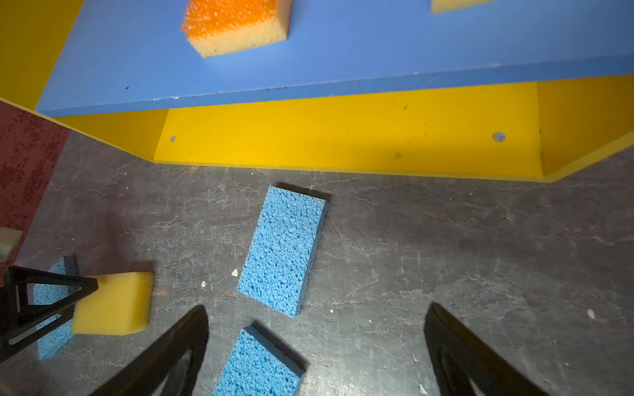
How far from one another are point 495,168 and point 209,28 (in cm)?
25.2

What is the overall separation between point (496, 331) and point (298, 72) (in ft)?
0.796

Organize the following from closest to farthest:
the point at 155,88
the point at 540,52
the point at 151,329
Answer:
1. the point at 540,52
2. the point at 155,88
3. the point at 151,329

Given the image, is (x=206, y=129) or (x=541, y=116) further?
(x=206, y=129)

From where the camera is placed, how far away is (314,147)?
26.8 cm

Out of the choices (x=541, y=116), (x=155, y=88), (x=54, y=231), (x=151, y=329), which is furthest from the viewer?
(x=54, y=231)

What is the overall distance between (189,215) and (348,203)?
0.229 metres

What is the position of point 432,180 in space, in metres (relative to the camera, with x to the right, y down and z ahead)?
(0.122, -0.012, 0.228)

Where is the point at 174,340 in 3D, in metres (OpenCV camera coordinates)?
(-0.046, 0.046, 0.075)

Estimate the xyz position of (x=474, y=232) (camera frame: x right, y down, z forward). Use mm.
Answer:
(149, 34, 206)

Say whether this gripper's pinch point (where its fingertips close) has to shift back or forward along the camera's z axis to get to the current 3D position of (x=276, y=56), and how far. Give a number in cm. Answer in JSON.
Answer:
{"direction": "forward", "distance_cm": 4.8}

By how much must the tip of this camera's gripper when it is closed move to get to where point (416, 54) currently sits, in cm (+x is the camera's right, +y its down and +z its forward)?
(5.2, -11.4, 1.6)

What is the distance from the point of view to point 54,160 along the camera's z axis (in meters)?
0.522

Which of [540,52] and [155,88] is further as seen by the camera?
[155,88]

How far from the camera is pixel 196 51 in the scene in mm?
171

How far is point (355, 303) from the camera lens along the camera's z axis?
0.223m

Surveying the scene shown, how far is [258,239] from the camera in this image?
260 millimetres

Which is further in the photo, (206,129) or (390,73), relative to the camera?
(206,129)

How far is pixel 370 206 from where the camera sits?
9.53 inches

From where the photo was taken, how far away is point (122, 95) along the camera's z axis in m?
0.190

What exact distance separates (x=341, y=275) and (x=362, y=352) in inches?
2.62

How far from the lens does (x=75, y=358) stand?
0.324 metres

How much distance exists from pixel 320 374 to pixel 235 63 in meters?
0.264

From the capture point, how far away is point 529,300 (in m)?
0.182

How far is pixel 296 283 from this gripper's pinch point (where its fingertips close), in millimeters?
144

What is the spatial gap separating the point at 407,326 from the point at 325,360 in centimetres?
8.6

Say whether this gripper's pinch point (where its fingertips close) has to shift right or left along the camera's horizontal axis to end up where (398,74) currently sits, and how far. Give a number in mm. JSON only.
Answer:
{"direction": "right", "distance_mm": 44}
